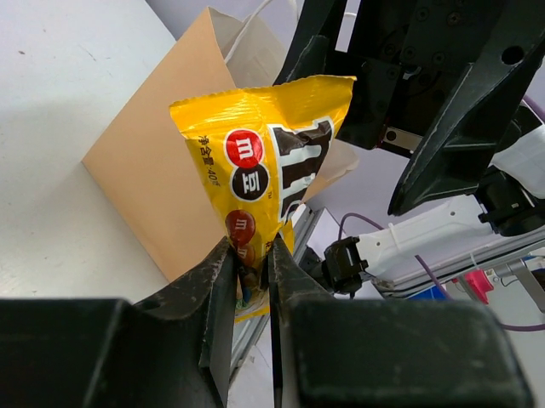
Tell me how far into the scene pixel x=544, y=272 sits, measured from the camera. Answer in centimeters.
I'd estimate 73.8 cm.

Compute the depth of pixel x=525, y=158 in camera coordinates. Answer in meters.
The camera is 0.351 m from pixel x=525, y=158.

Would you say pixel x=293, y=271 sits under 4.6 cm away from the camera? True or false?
False

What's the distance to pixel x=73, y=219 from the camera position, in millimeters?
I'd estimate 394 mm.

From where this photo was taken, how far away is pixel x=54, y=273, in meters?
0.352 m.

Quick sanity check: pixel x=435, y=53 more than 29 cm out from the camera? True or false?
False

